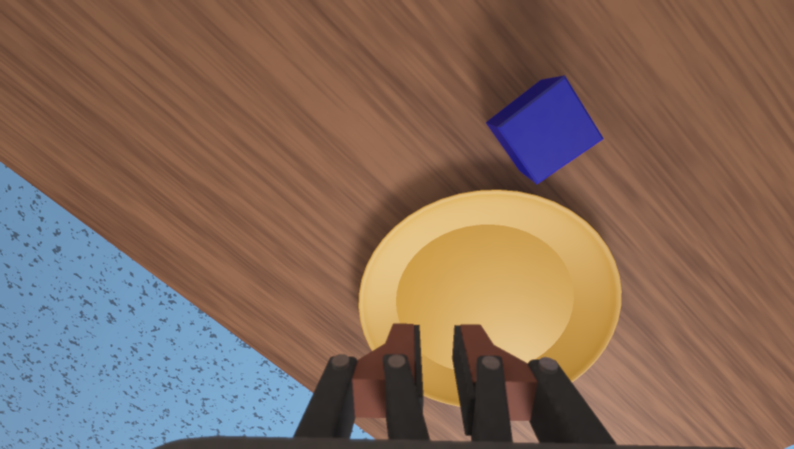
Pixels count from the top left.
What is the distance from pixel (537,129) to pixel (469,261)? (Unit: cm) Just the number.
9.4
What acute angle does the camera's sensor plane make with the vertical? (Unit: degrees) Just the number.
69
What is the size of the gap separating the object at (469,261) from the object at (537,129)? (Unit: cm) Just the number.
1.0
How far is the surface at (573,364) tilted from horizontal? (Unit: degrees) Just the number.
23
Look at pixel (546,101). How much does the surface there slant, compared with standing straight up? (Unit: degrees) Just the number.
90
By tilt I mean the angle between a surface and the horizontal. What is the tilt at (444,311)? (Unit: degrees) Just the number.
0
